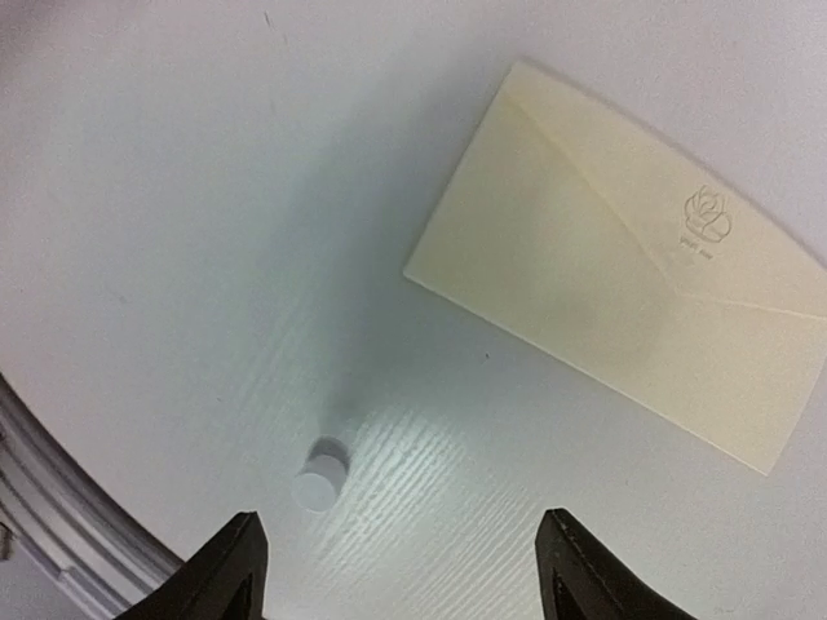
If a cursor that belongs on the pale cream envelope sat on the small white cap located at [321, 474] instead, which way would it be off, left or right?
Answer: left
Which way, leftward or rightward in the camera's view, must the pale cream envelope be slid to knock into the small white cap located at [321, 474]?
Answer: leftward
